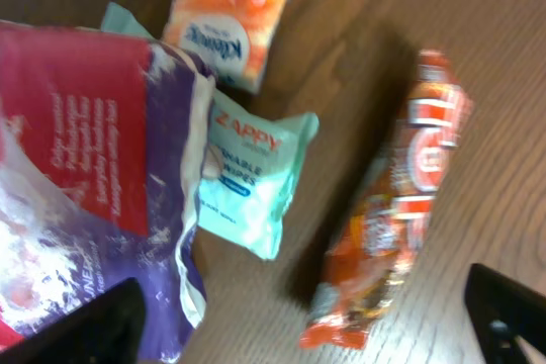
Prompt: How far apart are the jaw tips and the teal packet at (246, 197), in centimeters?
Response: 7.4cm

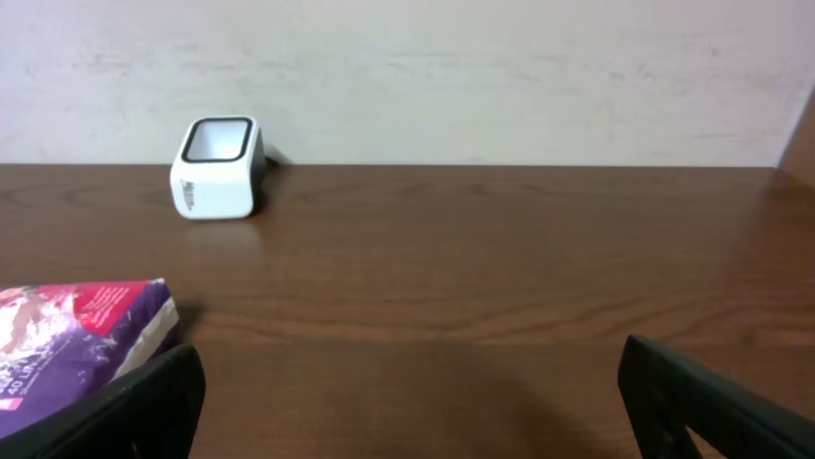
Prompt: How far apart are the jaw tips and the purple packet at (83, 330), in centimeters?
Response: 25.0cm

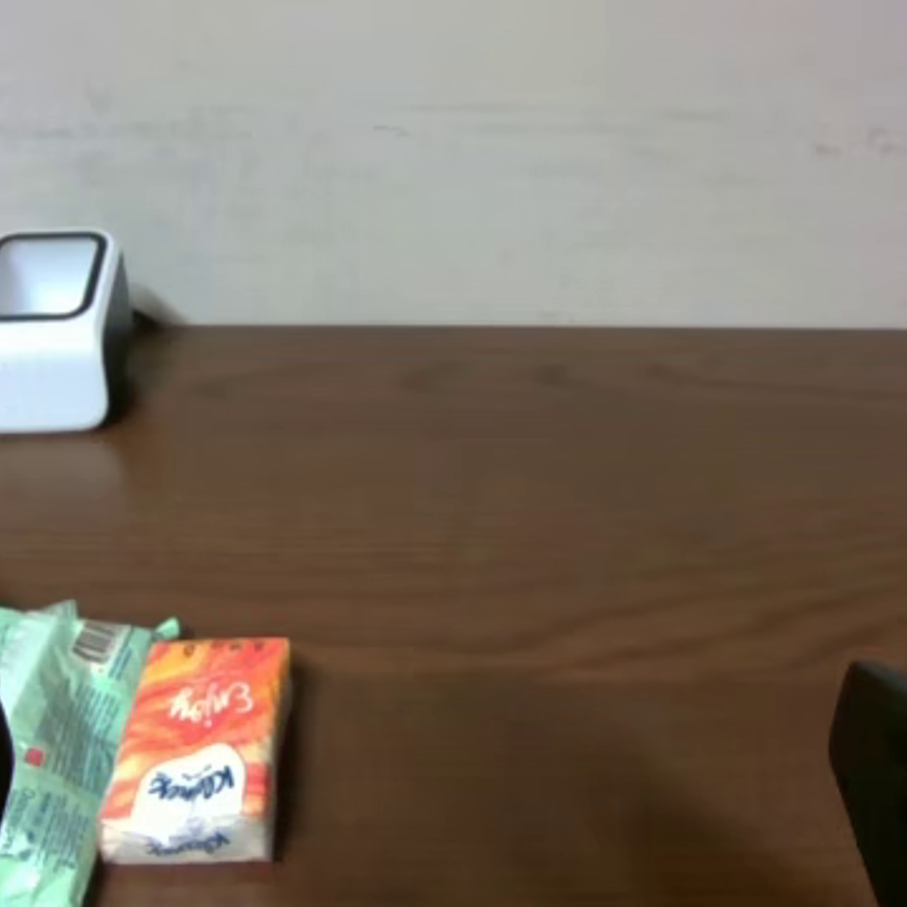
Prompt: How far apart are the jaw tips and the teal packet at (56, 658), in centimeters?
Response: 22.4cm

